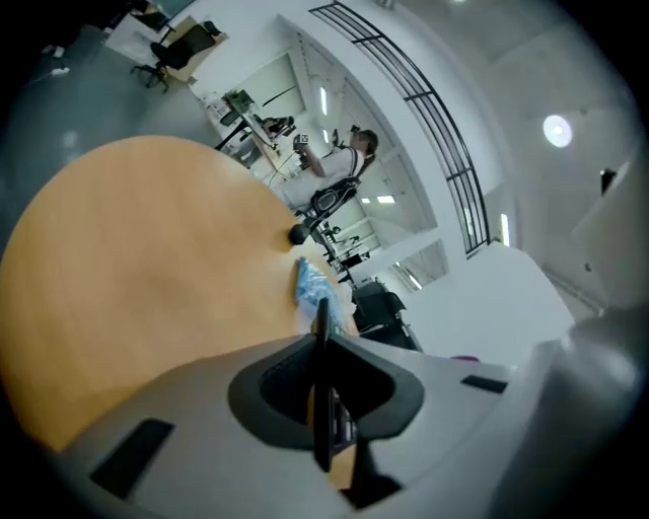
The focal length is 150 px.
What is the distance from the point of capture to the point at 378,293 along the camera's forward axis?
175.6cm

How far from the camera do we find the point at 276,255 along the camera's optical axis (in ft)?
1.33

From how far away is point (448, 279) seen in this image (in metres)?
2.29

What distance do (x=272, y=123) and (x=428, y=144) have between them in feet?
9.55

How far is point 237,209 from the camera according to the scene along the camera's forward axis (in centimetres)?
34.2

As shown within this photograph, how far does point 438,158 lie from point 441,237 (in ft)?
4.49

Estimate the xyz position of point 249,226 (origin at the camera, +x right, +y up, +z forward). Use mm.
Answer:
(-179, 80, 357)

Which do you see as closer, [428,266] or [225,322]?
[225,322]

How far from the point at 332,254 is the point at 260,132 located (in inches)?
77.85

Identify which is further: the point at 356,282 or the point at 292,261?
the point at 356,282

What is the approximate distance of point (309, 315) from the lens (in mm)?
361

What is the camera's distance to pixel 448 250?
2.26m

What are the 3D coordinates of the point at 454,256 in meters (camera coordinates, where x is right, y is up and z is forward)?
(2.437, 0.029, 2.290)

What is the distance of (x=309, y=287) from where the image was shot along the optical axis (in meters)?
0.40

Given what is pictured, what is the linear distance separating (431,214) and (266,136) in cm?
270.1

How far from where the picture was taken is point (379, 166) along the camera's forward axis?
3264mm

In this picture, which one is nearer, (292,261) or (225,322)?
(225,322)

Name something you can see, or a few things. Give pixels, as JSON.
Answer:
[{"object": "calculator", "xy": [320, 390]}]
